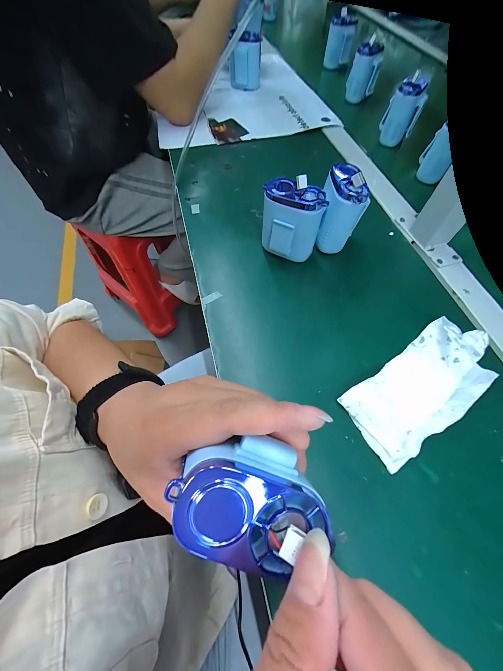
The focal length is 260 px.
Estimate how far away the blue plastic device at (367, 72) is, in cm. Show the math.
Edge pixels: (375, 32), (352, 104)
Actual span: about 15.0 cm
Span in the image = sqrt((375 - 352)^2 + (104 - 32)^2) = 76 px
Depth = focal length * actual span / span in the image = 260 * 15.0 / 76 = 51.3 cm
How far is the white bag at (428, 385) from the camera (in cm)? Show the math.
Edge pixels: (363, 437), (487, 335)
Actual span: about 15.2 cm
Span in the image = sqrt((487 - 363)^2 + (437 - 335)^2) = 161 px
Depth = focal length * actual span / span in the image = 260 * 15.2 / 161 = 24.5 cm
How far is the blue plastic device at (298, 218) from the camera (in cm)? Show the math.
Edge pixels: (297, 176), (297, 263)
Actual span: about 10.3 cm
Span in the image = 263 - 176 = 87 px
Depth = focal length * actual span / span in the image = 260 * 10.3 / 87 = 30.8 cm
